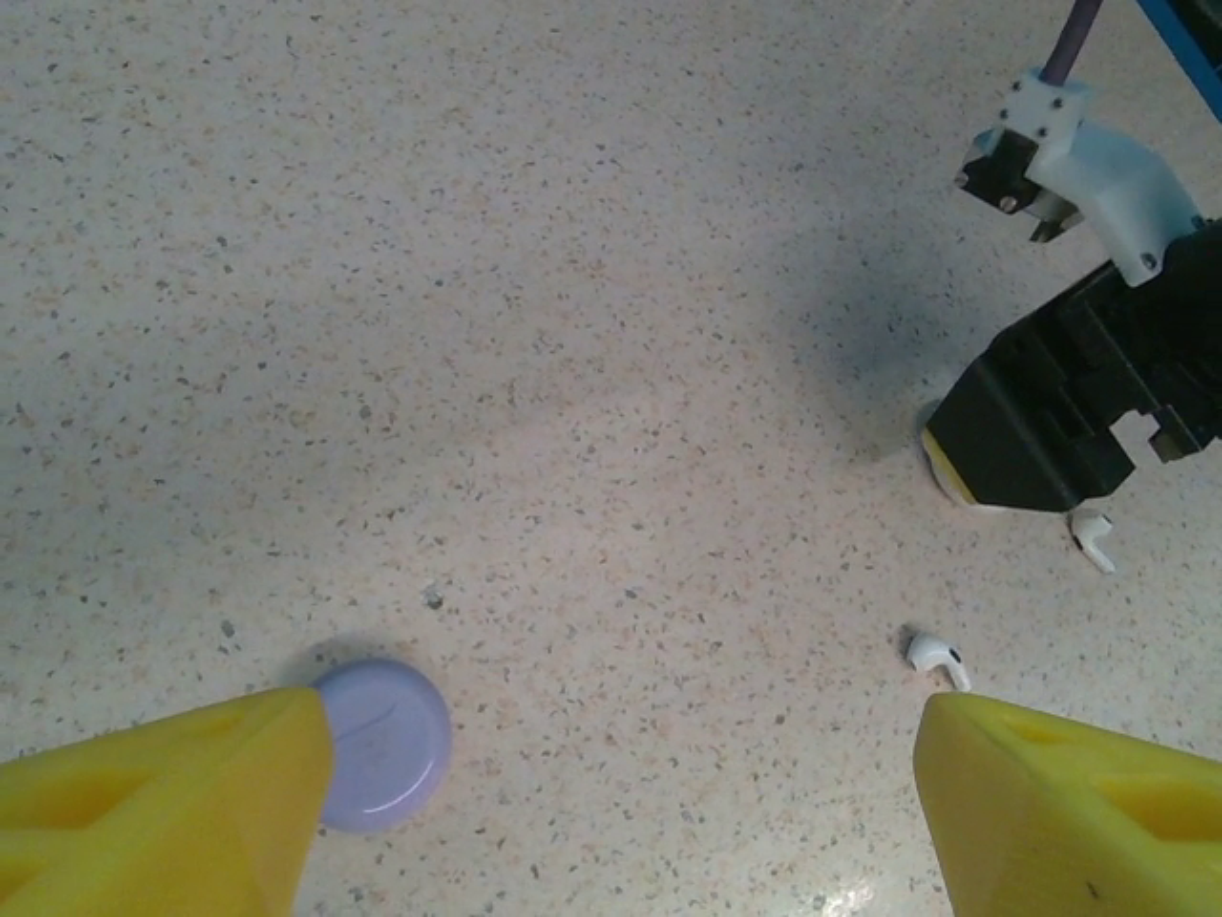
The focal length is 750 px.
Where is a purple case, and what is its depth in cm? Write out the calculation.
Pixel: (379, 742)
Endpoints: (381, 659), (388, 827)
Apparent span = sqrt((388 - 381)**2 + (827 - 659)**2) = 168 px
Actual span ~ 4.8 cm
Depth = focal length * actual span / apparent span = 750 * 4.8 / 168 = 21.4 cm
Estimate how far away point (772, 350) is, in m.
0.338
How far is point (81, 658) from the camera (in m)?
0.218
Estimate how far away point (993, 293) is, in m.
0.399
